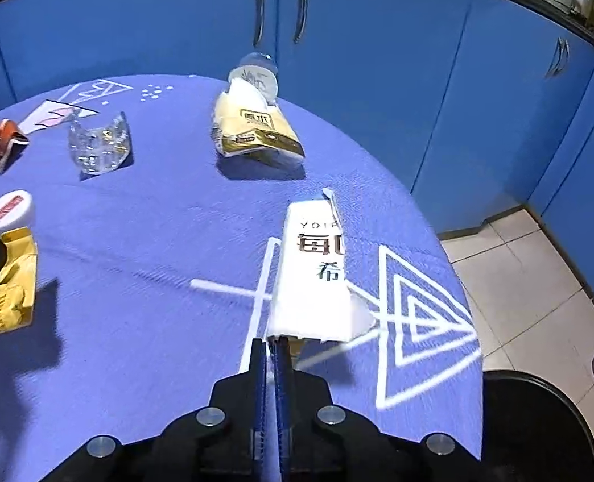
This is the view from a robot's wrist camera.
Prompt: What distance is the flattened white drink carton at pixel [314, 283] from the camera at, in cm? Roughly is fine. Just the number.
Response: 13

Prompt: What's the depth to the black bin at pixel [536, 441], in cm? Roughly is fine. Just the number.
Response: 22

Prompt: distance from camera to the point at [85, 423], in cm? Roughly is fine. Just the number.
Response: 11

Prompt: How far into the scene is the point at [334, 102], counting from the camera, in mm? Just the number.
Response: 555

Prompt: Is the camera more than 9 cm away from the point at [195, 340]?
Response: yes

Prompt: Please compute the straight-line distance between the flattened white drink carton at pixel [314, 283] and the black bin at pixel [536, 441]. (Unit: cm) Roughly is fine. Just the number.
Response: 29

